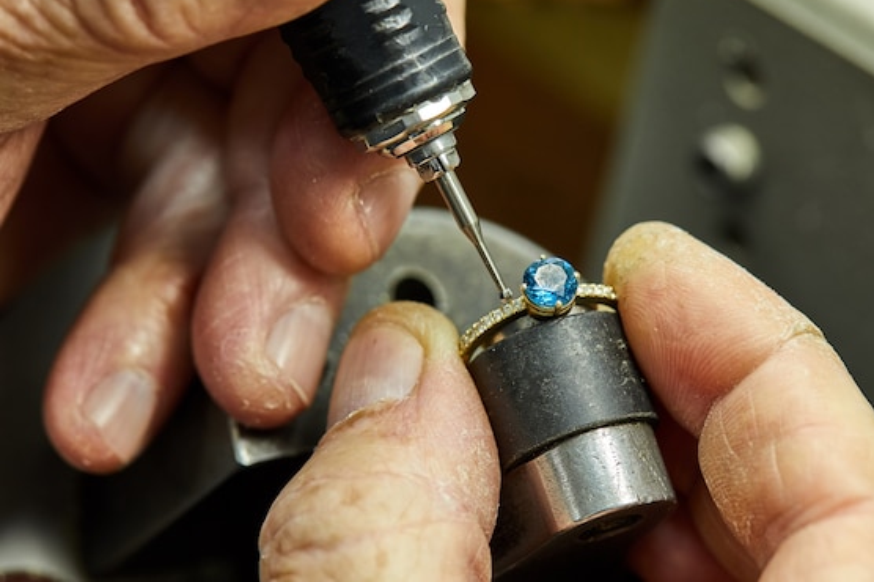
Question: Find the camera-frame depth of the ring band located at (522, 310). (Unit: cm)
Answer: 22 centimeters

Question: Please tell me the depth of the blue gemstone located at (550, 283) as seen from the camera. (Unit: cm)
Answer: 22 centimeters

